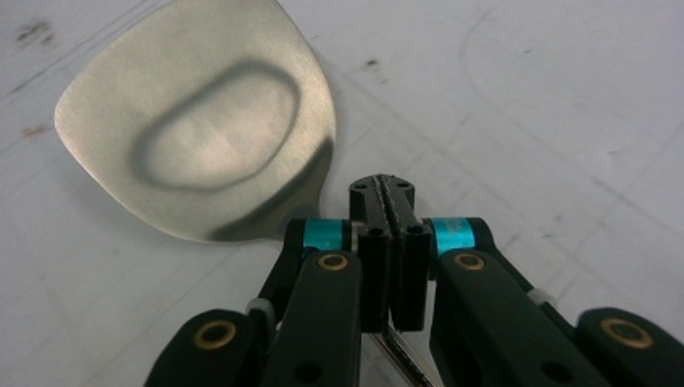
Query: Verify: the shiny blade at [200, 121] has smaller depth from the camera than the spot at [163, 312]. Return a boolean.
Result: false
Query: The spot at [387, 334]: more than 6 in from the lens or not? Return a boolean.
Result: false
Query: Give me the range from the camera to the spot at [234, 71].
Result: 13.6 cm
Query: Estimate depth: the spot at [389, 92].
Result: 13.0 cm
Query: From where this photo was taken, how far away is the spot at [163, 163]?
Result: 12.6 cm
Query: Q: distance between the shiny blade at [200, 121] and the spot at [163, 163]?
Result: 2.0 cm
